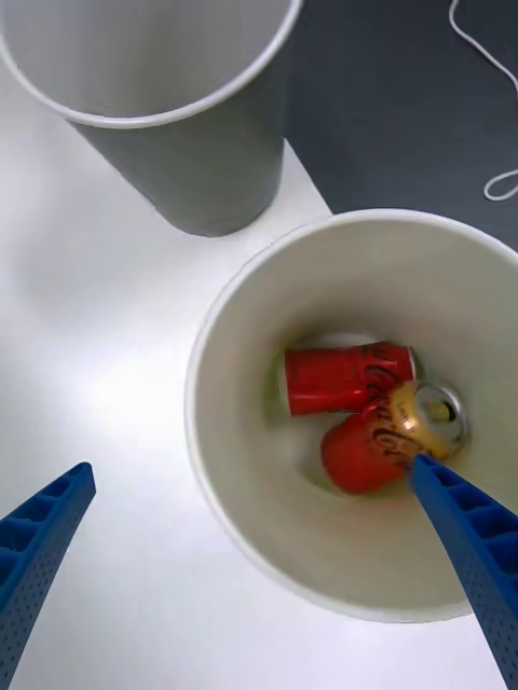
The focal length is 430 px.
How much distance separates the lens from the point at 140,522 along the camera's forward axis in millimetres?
459

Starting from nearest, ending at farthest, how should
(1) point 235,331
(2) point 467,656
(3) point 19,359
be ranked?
(1) point 235,331
(2) point 467,656
(3) point 19,359

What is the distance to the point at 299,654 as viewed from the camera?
419 millimetres

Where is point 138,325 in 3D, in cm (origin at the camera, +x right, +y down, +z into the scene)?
(-13.8, -2.8, 50.6)

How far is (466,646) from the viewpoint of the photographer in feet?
1.366

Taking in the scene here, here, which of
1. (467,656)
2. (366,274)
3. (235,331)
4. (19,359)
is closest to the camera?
(235,331)

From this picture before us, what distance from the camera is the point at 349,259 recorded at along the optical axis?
0.965 ft

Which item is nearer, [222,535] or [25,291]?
[222,535]

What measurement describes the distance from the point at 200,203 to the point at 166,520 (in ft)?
1.094

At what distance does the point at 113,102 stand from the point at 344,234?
27.2 centimetres

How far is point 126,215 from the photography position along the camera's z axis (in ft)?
1.762

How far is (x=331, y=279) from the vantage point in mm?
320

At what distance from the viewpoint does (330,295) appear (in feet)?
1.138

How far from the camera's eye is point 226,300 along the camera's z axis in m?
0.243

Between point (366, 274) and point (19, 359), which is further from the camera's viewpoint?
point (19, 359)

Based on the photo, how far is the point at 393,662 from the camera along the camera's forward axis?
1.349 feet

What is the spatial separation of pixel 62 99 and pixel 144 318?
0.808 feet

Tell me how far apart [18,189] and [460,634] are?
0.733 meters

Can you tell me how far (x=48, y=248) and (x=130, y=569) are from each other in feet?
1.302

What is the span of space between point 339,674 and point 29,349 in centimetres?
48.9

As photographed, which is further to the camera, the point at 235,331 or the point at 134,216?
the point at 134,216

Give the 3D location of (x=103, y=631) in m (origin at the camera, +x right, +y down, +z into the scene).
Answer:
(-0.158, 0.296, 0.438)

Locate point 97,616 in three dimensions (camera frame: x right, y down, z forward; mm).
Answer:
(-165, 282, 441)
